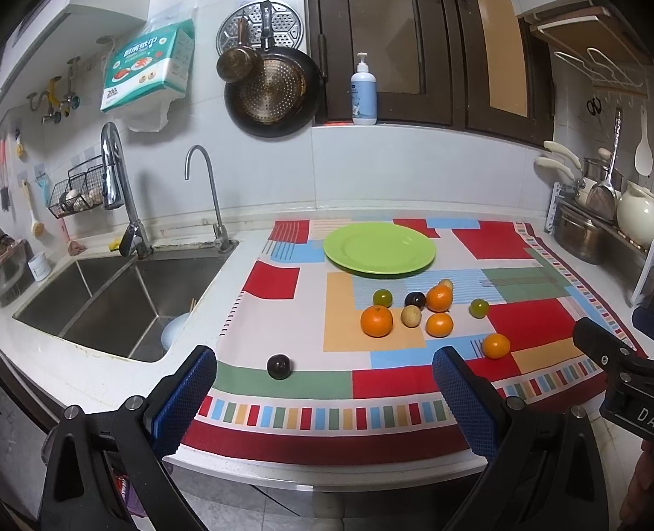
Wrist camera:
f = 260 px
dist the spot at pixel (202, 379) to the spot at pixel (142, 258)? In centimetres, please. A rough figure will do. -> 69 cm
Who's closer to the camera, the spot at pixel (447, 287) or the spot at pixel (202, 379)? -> the spot at pixel (202, 379)
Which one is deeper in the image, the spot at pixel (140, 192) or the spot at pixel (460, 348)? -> the spot at pixel (140, 192)
